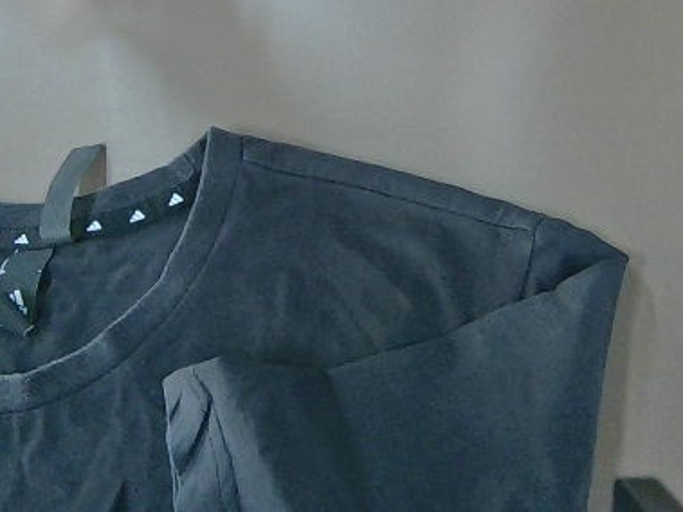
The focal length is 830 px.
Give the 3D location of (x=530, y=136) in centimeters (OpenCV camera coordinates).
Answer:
(8.2, -5.2, 36.1)

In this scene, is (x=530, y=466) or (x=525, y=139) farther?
(x=525, y=139)

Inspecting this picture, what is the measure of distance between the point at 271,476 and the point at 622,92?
214 mm

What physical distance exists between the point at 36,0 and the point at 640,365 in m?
0.371

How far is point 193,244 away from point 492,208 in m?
0.132

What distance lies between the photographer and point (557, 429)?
12.01 inches

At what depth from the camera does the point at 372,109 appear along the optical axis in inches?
15.18

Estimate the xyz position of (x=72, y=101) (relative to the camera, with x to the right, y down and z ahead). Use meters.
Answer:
(-0.142, -0.081, 0.431)

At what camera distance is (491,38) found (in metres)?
0.383

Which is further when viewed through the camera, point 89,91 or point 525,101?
point 89,91

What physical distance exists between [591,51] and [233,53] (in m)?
0.173

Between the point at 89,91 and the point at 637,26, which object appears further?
the point at 89,91

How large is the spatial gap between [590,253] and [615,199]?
0.098 feet

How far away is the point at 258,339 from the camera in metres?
0.354

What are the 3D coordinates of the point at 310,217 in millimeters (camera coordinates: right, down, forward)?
(-14, -17, 366)

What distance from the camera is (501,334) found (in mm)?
325

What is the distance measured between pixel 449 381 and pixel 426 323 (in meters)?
0.025

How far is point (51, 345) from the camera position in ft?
1.229

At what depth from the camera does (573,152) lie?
35.3 centimetres

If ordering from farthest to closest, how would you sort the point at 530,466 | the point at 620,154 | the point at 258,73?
the point at 258,73, the point at 620,154, the point at 530,466

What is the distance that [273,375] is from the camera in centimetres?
32.9

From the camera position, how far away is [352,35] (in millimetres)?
403

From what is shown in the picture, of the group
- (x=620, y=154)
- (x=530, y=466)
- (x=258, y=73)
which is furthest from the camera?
(x=258, y=73)
